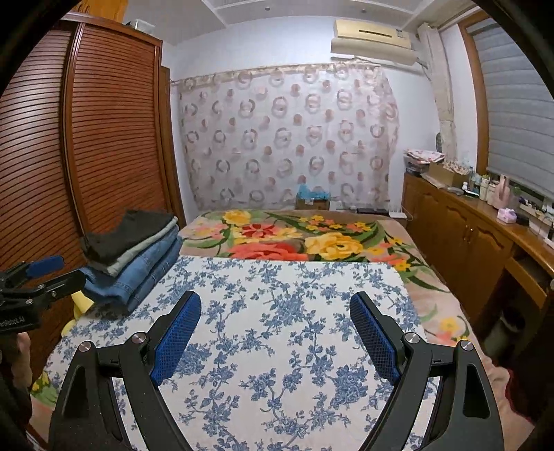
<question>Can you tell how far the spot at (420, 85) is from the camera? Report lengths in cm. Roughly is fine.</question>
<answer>138</answer>
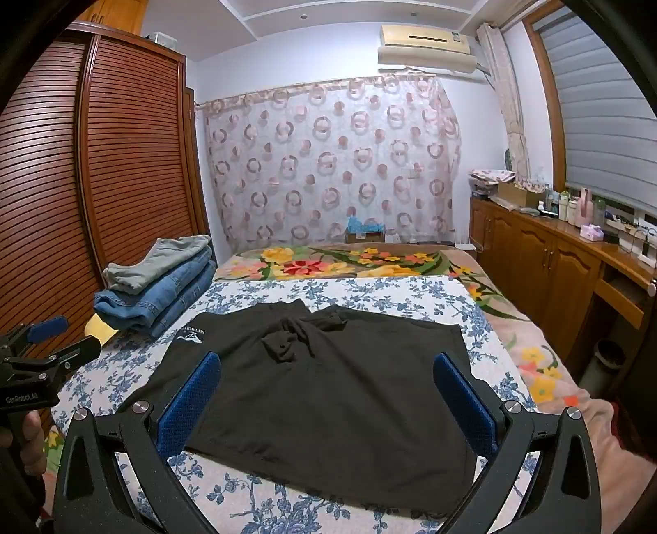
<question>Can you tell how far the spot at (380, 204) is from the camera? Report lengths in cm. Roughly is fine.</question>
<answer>204</answer>
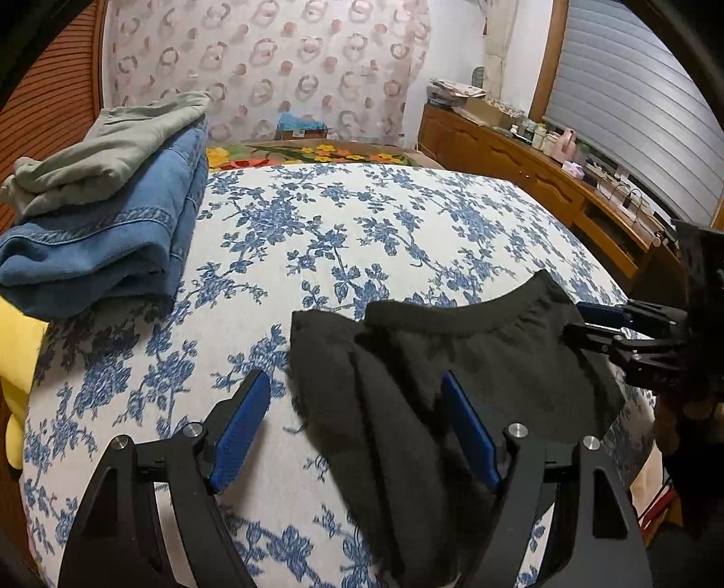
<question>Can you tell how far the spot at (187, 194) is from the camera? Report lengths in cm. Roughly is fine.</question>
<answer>19</answer>
